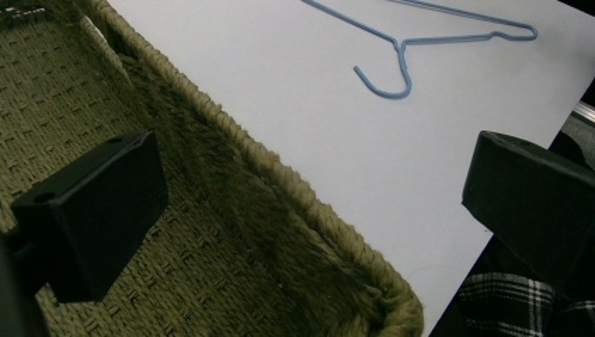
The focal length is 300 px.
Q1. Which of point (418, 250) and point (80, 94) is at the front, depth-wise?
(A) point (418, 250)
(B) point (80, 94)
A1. (A) point (418, 250)

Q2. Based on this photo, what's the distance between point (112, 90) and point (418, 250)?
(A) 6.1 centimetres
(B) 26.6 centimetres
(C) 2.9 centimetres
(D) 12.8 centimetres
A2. (B) 26.6 centimetres

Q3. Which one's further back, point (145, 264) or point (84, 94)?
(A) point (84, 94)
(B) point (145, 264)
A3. (A) point (84, 94)

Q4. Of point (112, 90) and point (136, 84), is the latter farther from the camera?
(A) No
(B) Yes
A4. (A) No

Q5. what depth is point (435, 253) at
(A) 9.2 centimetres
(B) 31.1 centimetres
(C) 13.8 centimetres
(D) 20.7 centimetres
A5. (D) 20.7 centimetres

